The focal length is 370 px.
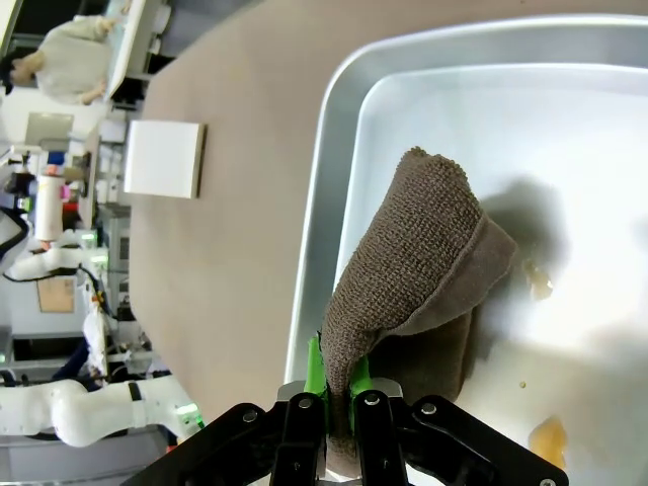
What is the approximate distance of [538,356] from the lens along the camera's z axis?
16.9 centimetres

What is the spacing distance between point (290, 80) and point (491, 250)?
11.60 inches

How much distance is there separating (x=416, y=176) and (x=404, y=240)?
22mm

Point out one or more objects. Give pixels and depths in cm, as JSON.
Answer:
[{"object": "brown cloth", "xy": [415, 262], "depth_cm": 10.8}, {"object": "small orange scrap", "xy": [547, 440], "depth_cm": 15.8}, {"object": "metal tray", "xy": [325, 183], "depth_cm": 26.4}]

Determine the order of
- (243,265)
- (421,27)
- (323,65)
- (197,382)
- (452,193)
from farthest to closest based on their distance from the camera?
1. (197,382)
2. (243,265)
3. (323,65)
4. (421,27)
5. (452,193)

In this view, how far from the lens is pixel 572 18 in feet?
0.40

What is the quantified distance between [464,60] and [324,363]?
19.0 centimetres

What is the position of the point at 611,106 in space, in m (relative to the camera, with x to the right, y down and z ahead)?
(0.141, -0.071, 0.124)

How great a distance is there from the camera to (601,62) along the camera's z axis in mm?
121

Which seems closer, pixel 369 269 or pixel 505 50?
pixel 369 269

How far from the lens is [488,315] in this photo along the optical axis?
197 mm

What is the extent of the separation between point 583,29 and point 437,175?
12.7cm

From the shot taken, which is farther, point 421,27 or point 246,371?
point 246,371

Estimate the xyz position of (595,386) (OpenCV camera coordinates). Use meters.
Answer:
(0.140, 0.066, 0.138)

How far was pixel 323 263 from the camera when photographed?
273 millimetres

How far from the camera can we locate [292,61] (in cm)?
33.9

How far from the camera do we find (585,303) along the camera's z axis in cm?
14.6

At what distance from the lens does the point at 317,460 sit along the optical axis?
0.255 feet
